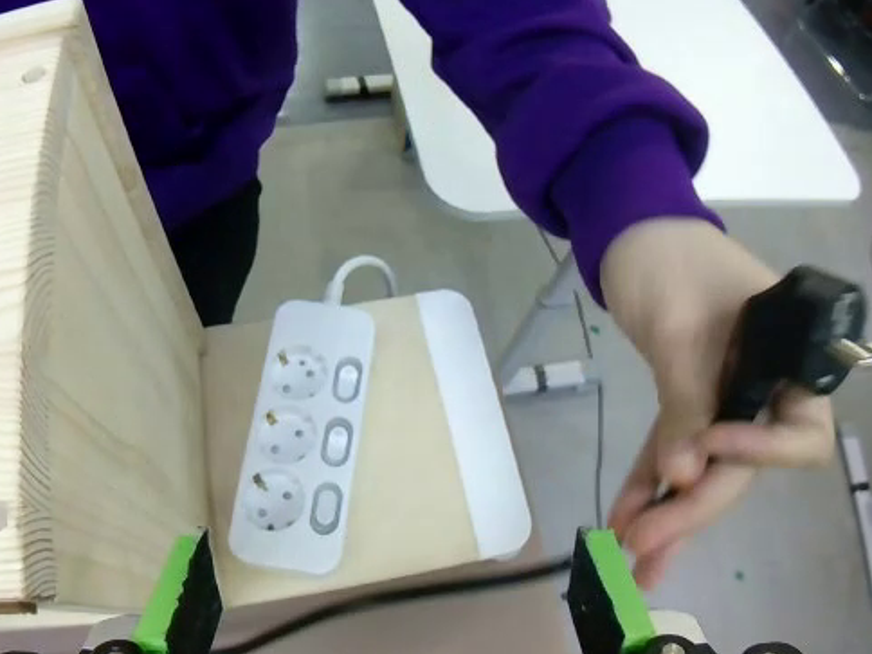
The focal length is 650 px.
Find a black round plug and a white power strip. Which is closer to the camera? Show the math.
Black round plug: at (797, 341), depth ≈ 19.1 cm
White power strip: at (305, 433), depth ≈ 40.3 cm
Depths: 19.1 < 40.3
Closer to the camera: black round plug
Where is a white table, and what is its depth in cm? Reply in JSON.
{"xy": [723, 87], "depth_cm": 69.8}
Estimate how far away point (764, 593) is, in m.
1.302
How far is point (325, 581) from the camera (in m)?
0.403
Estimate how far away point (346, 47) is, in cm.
183.4
